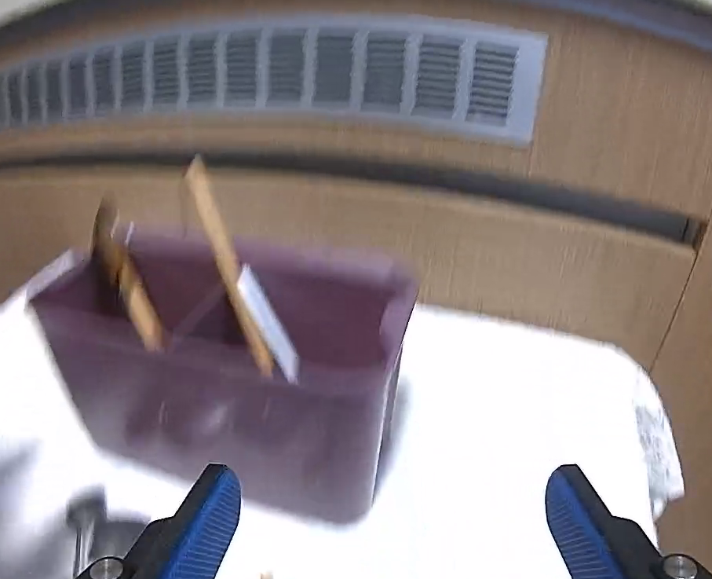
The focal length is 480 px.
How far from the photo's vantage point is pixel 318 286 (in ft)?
0.774

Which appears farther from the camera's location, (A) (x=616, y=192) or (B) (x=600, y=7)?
(A) (x=616, y=192)

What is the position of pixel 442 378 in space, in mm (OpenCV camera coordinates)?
(58, 60, 320)

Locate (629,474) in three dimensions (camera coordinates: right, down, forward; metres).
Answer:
(0.165, 0.109, 0.243)

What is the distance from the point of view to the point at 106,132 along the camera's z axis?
1.310ft

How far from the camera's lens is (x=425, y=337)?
36.0 cm

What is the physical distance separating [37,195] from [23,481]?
0.364 meters

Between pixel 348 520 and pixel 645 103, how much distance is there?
322 millimetres

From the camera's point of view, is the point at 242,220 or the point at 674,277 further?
the point at 242,220

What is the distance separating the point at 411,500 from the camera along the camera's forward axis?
9.23 inches

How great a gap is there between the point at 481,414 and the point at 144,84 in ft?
1.237

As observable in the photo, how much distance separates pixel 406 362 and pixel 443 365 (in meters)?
0.026

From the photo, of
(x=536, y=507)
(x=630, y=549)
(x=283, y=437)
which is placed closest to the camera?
(x=630, y=549)

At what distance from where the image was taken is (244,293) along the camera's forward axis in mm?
234

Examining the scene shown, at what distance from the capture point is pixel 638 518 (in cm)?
21.5

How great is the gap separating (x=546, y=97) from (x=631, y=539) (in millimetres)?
297

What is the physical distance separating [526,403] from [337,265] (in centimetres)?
16.3

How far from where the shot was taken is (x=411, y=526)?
0.220 metres

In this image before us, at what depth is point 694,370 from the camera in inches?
13.80

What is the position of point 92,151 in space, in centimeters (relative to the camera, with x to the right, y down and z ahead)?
(-26.4, -14.3, 42.0)

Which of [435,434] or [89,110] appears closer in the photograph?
[435,434]

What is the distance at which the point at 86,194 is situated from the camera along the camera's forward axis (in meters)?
0.441

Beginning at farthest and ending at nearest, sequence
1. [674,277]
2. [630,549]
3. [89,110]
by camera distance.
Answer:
[89,110]
[674,277]
[630,549]
